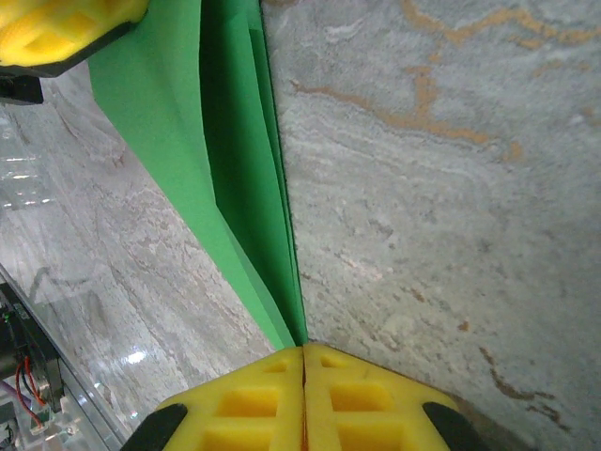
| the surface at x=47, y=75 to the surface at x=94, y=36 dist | 2.8 centimetres |
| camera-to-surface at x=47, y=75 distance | 12.1 centimetres |
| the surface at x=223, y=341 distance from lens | 12.4 centimetres |
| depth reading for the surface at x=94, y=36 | 10.8 centimetres |
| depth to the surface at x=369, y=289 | 7.8 centimetres |
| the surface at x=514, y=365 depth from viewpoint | 6.1 centimetres |
